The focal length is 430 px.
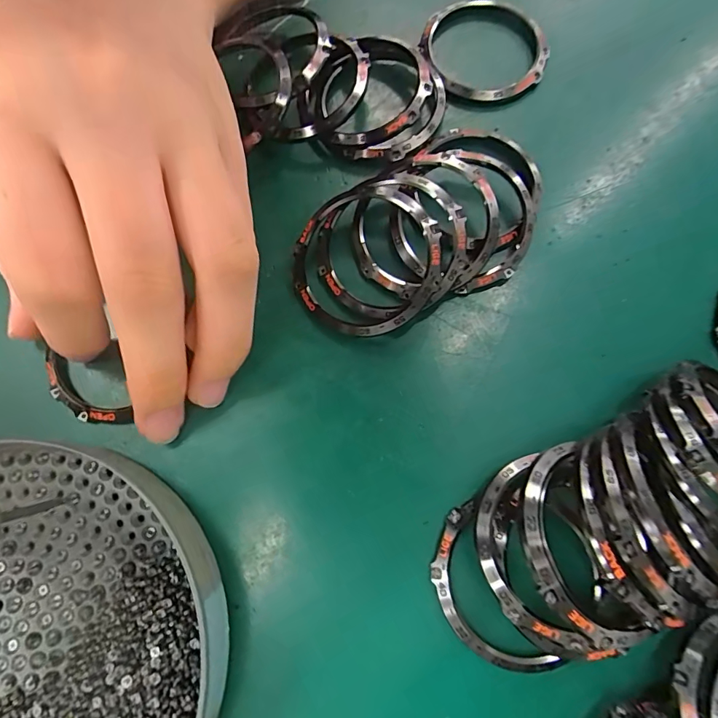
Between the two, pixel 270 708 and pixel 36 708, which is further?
pixel 270 708

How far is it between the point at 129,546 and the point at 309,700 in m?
0.073

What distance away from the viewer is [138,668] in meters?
0.107

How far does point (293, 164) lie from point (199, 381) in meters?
0.091

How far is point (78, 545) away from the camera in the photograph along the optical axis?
11.9cm

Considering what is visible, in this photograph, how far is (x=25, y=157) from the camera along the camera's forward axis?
91mm

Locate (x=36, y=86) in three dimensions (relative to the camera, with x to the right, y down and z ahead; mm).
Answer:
(-68, -57, 89)

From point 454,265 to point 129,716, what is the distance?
0.146 m

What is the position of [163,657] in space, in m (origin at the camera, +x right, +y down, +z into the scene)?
(-0.049, 0.075, 0.108)

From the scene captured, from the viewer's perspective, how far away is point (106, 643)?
11.1cm

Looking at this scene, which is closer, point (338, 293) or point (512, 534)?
point (512, 534)

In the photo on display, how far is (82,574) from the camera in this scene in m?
0.117

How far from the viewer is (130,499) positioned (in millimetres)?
122

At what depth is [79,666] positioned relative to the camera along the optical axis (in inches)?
4.32

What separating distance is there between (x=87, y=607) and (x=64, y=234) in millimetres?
97

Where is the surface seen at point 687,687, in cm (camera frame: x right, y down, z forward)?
(8.1, 8.1, 10.5)

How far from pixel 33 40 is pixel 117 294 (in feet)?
0.182

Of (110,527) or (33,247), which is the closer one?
(33,247)

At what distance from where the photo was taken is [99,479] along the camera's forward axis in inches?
4.85

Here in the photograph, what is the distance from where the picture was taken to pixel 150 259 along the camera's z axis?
0.101 metres

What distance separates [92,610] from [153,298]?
0.282 feet
